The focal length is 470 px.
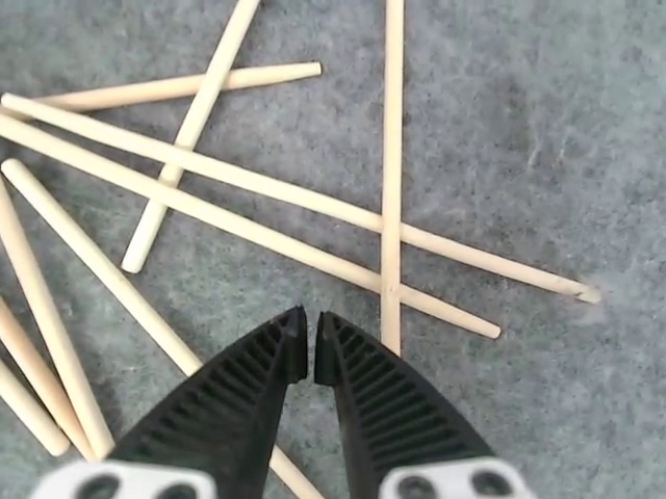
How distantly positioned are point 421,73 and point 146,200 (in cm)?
10.0

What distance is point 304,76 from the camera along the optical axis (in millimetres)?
155

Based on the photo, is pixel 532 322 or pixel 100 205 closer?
pixel 100 205

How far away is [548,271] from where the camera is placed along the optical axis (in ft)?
0.541

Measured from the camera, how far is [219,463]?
78 mm

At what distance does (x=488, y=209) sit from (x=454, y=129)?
30mm

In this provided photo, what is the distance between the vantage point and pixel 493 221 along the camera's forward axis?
0.163 m

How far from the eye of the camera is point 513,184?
0.164 metres

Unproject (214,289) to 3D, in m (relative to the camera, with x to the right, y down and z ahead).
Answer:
(-0.040, 0.012, 0.148)

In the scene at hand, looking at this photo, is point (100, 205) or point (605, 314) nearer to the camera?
point (100, 205)

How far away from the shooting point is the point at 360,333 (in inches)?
4.75

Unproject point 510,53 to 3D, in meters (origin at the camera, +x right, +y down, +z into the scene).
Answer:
(0.059, -0.069, 0.166)

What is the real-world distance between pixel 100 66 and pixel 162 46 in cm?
2.0

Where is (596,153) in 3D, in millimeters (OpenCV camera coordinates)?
(91, -35, 169)

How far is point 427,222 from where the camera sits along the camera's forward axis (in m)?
0.159

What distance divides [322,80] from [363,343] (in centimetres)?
9.1

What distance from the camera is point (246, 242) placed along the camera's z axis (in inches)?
5.90

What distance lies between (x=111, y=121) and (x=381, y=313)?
4.09 inches

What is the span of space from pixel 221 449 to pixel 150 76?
0.388ft

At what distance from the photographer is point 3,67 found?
141 mm

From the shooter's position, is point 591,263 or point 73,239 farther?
point 591,263
